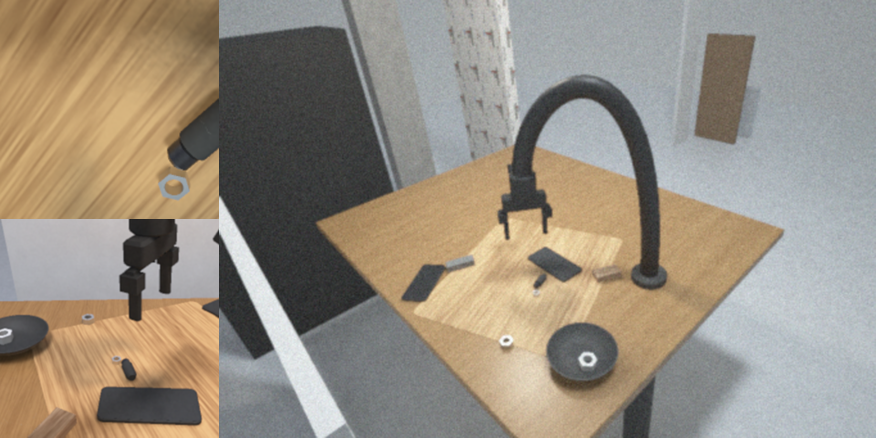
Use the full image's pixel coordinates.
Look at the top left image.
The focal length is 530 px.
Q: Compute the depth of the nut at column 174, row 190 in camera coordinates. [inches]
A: 12.0 inches.
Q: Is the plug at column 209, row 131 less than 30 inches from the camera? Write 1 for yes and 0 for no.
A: 1
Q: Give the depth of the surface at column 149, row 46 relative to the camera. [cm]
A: 27.2 centimeters.
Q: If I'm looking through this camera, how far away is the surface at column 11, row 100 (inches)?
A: 11.8 inches.
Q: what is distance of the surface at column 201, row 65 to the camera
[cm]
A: 27.2 centimeters.
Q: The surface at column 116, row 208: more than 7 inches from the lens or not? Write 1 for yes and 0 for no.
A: 1
